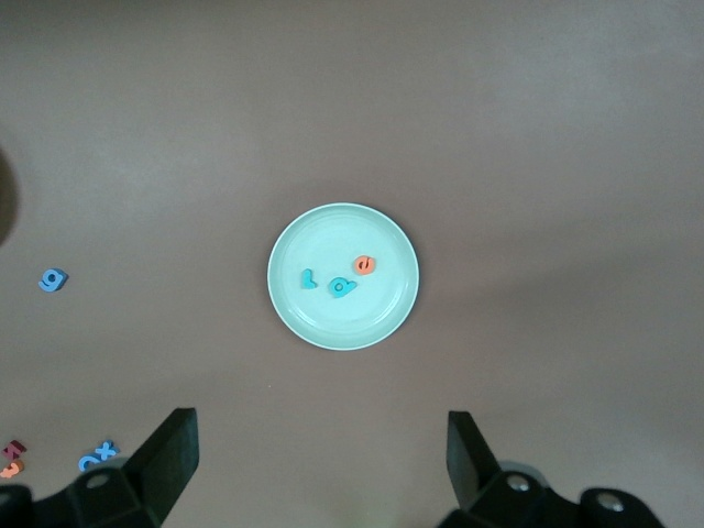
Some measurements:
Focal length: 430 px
Q: Quick one: the spot at column 160, row 488 or the spot at column 233, row 364, which is farther out from the camera?
A: the spot at column 233, row 364
Q: Tell me the distance between the camera and the spot at column 166, row 219.
A: about 22.3 inches
Q: Quick one: depth of the spot at column 41, row 193?
A: about 21.9 inches
Q: Is the spot at column 108, row 380 nearer the camera than the spot at column 113, row 52 is?
A: no
Q: What's the depth to the spot at column 169, row 212?
A: about 22.3 inches
